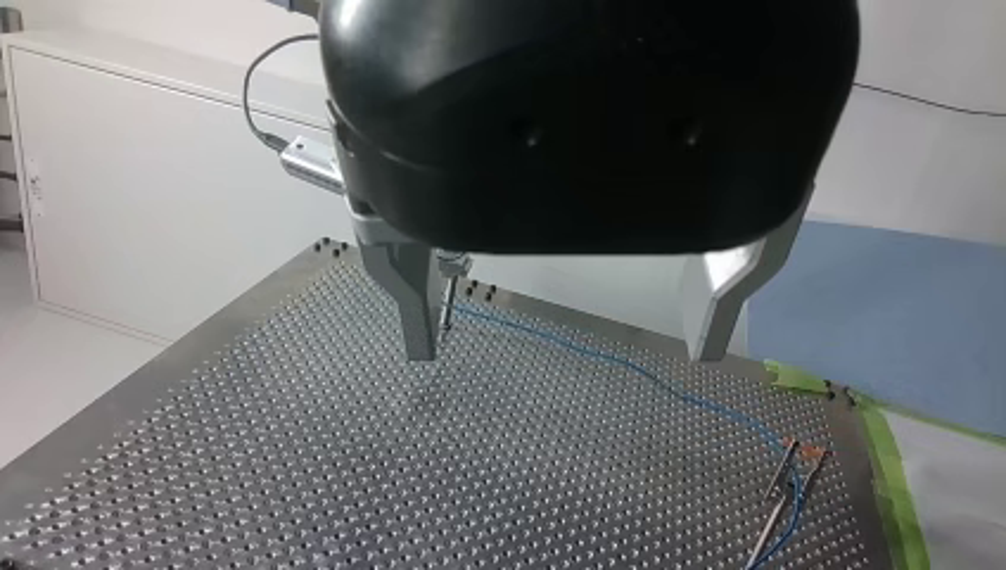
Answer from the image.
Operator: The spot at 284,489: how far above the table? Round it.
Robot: 0 centimeters
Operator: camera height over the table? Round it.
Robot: 50 centimeters
